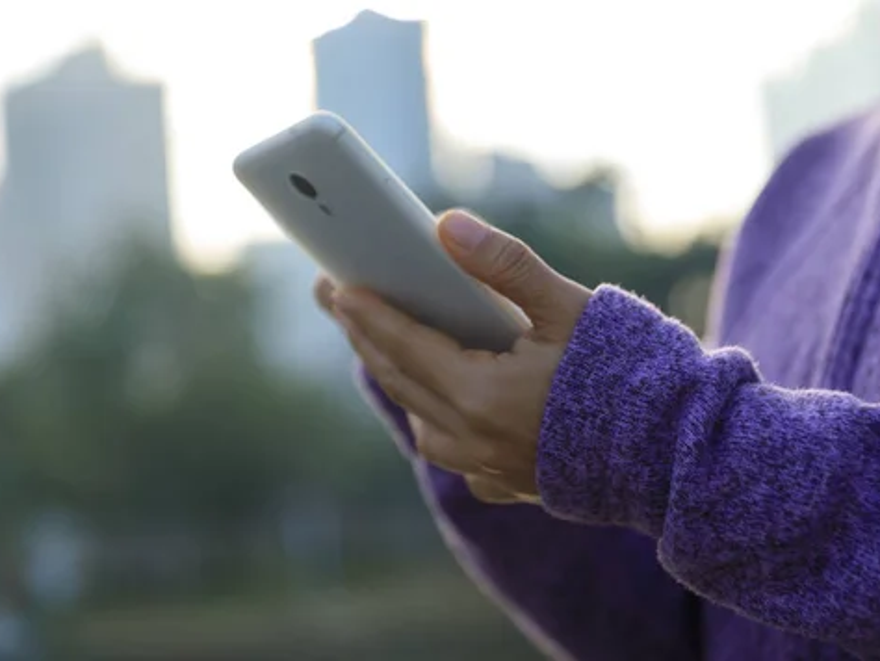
Input: Does the point at x=879, y=275 appear closer to the camera than the point at x=763, y=491 in this picture?
1) No
2) Yes
Output: 1)
Input: Can you estimate how far the point at x=405, y=249 is from the smartphone at pixel x=372, y=231?
Output: 0.6 in
Input: What's the distance to the smartphone from the camera position?
1) 33.8 in
2) 19.4 in
3) 102.3 in
4) 58.8 in
Output: 1)
Input: Is the point at x=737, y=546 less than 18 in out from the lens?
1) No
2) Yes
Output: 1)
Input: The point at x=405, y=249 — depth?
1) 69.8 in
2) 33.7 in
Output: 2)
Input: How far off is the point at x=737, y=546 from the point at x=763, y=491?
1) 1.4 in
2) 0.9 in
Output: 2)
